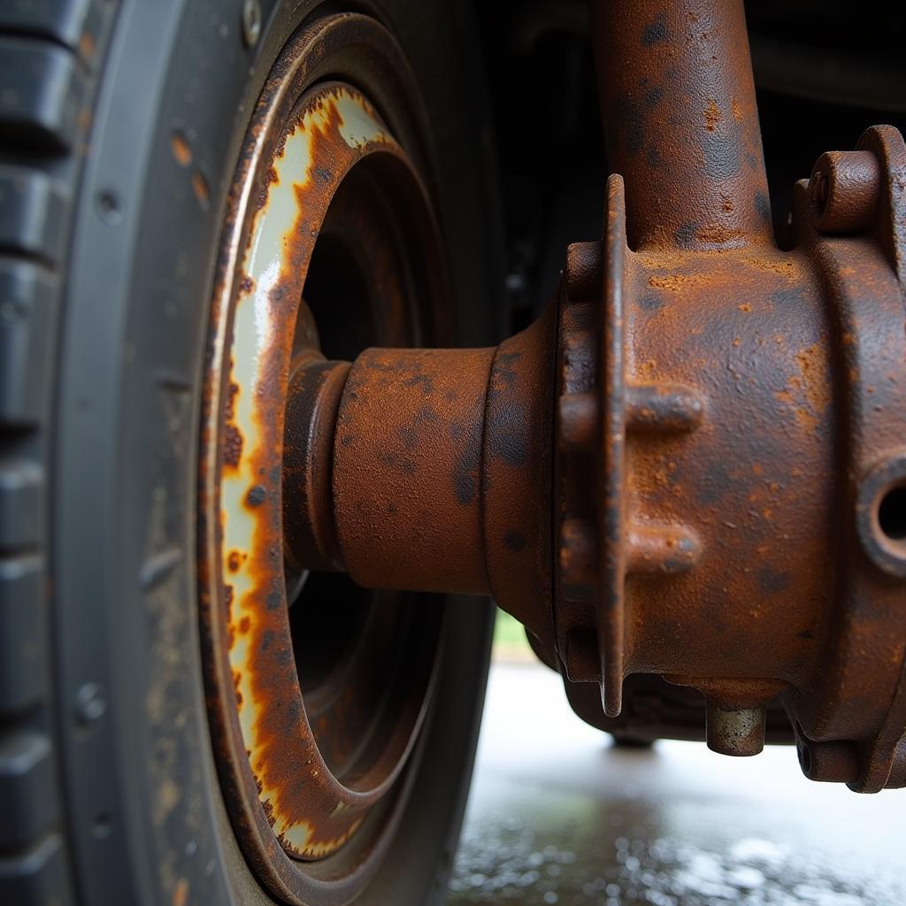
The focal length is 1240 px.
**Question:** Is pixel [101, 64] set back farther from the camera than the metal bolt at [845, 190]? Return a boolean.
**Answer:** false

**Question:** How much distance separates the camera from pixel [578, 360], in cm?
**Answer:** Roughly 47.6 centimetres from the viewpoint.

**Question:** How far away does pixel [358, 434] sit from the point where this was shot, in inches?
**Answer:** Estimated at 21.5 inches.

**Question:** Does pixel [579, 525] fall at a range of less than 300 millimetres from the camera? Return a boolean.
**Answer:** false

